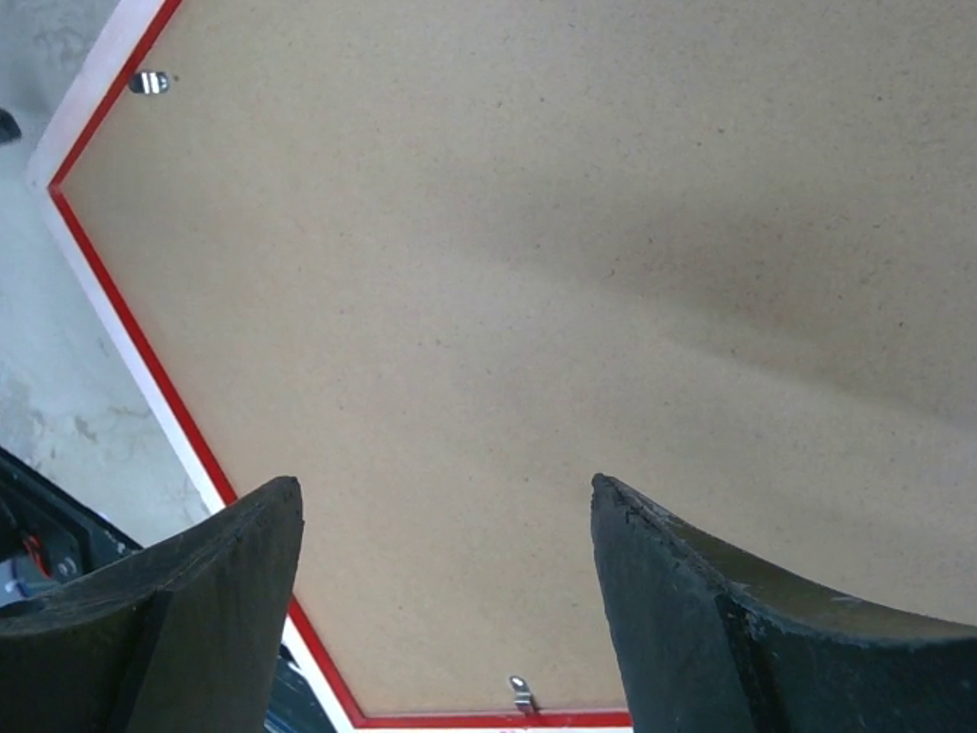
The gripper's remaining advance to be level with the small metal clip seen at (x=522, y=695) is 13 mm.
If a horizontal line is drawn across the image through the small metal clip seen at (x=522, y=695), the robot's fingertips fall above it.
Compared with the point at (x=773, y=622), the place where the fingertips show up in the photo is higher.
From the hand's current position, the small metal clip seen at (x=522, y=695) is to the right.
